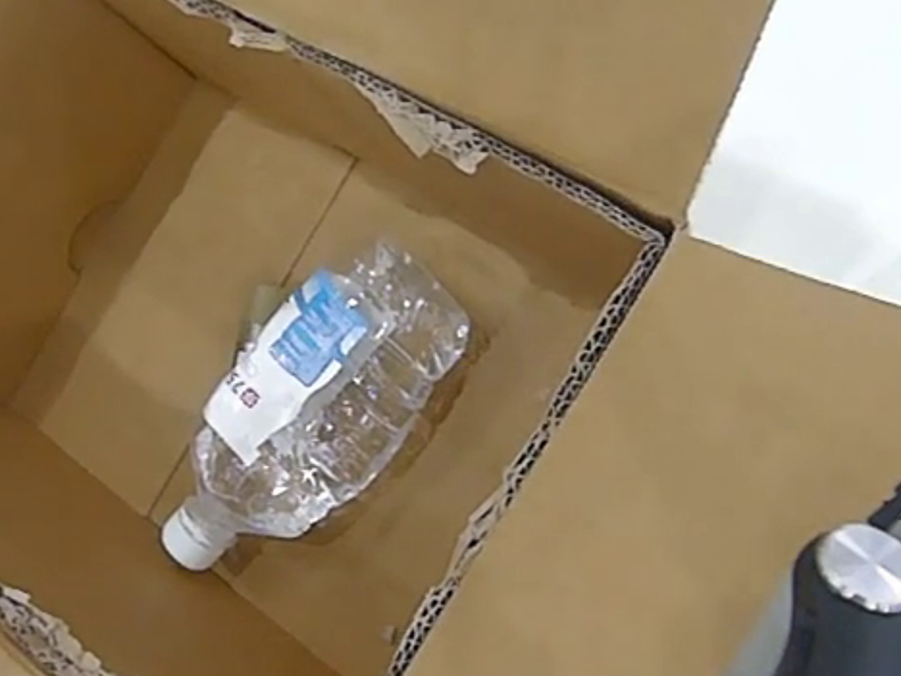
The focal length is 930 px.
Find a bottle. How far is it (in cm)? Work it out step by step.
Position in the image: (328, 393)
Endpoints: (194, 568), (422, 265)
Size in the image = √((422 − 194)² + (568 − 265)²) = 379 px
True size ≈ 17.8 cm
Distance = focal length × true size ÷ size in the image = 930 × 17.8 ÷ 379 = 43.7 cm
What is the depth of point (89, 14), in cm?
44.8
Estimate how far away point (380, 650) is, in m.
0.427
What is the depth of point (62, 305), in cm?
53.3
